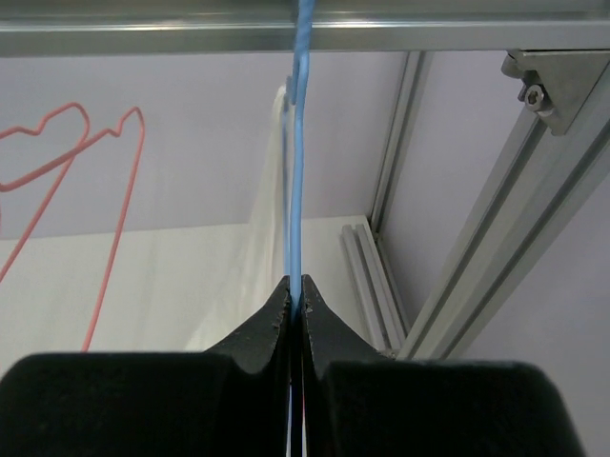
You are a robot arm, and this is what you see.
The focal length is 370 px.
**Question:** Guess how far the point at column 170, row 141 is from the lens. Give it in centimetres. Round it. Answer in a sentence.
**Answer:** From the lens, the point at column 170, row 141 is about 58 cm away.

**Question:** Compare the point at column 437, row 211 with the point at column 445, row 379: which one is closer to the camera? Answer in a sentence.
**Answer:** Of the point at column 437, row 211 and the point at column 445, row 379, the one in front from the camera's view is the point at column 445, row 379.

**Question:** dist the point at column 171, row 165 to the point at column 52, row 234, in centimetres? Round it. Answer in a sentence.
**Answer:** The 3D distance between the point at column 171, row 165 and the point at column 52, row 234 comes to 29 cm.

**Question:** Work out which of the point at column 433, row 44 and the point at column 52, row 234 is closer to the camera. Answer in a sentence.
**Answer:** Of the point at column 433, row 44 and the point at column 52, row 234, the camera is closer to the point at column 433, row 44.

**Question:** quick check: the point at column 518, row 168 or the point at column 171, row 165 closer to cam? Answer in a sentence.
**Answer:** Between the point at column 518, row 168 and the point at column 171, row 165, the one closer to the camera is the point at column 518, row 168.

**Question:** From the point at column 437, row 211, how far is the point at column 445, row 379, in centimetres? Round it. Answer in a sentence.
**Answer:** A straight line from the point at column 437, row 211 to the point at column 445, row 379 would be 51 cm long.

